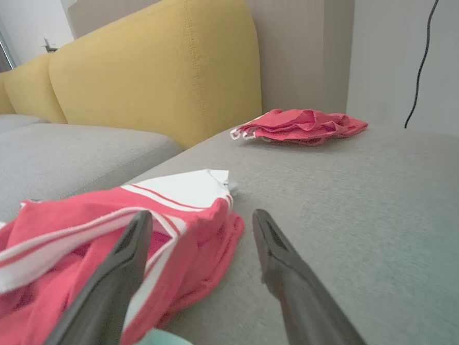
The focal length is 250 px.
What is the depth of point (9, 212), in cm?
47.8
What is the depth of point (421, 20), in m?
0.691
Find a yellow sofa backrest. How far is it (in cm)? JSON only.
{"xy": [157, 74], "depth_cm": 72.6}
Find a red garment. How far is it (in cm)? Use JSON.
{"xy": [305, 127], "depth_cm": 36.9}
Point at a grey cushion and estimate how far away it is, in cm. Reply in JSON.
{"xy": [397, 203], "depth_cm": 26.1}
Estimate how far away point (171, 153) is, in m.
0.735
